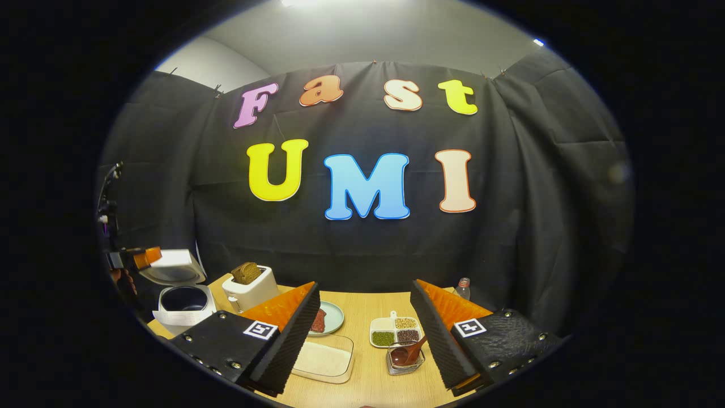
Prompt: How far does the surface at (449,184) lie from the point of view of this shot?
Response: 72.2 cm.

Prompt: camera to the surface at (468,228) distance pls
Response: 72.1 cm.

Prompt: Give me the difference in range between the surface at (472,186) and the surface at (318,321), the first being farther.
Response: 22.7 cm.

Prompt: How much is the distance from the surface at (243,220) to the surface at (318,321)?
Response: 62.9 cm.

Prompt: From the camera, how far is the surface at (243,220)?
Response: 75.4 cm.

Prompt: Please give distance of the surface at (243,144) from the surface at (468,228).
Response: 118.1 cm.

Prompt: does the surface at (243,144) sit further than 52 cm away from the lens
Return a boolean.
Response: True

